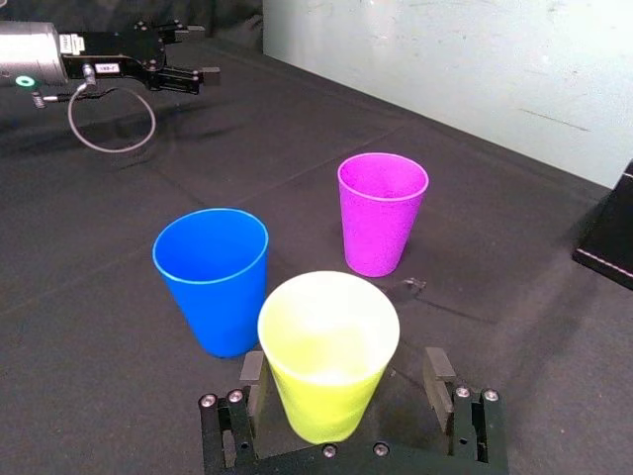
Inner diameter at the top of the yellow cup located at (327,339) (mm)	58
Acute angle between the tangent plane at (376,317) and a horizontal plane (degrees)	76
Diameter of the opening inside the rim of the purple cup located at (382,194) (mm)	61
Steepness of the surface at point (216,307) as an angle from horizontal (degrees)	81
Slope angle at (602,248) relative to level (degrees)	88
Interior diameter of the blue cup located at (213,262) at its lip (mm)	61
